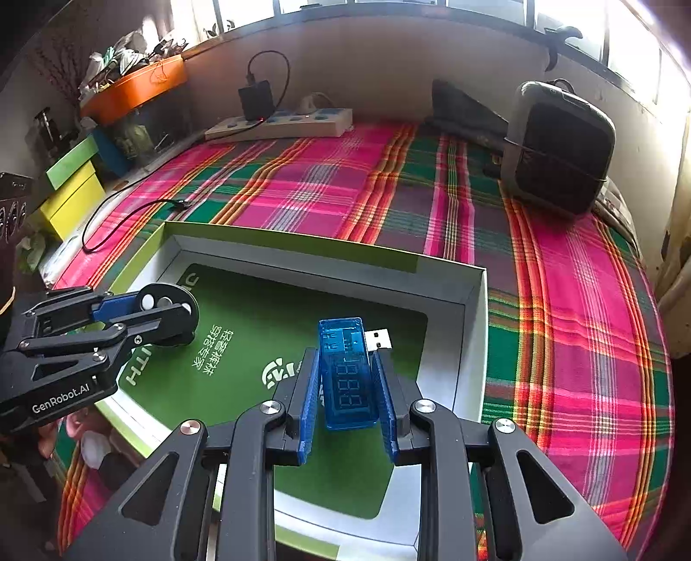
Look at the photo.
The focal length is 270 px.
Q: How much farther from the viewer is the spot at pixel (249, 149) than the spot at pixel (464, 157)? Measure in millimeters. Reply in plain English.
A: Along the optical axis, the spot at pixel (249, 149) is offset behind the spot at pixel (464, 157) by 56 mm.
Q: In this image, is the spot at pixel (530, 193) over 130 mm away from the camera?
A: Yes.
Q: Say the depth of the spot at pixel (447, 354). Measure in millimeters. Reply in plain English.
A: Measured from the camera, the spot at pixel (447, 354) is 137 mm away.
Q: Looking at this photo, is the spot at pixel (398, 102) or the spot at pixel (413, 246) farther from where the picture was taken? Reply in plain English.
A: Of the spot at pixel (398, 102) and the spot at pixel (413, 246), the one with the larger depth is the spot at pixel (398, 102).
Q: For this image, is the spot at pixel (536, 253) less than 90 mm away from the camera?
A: No.
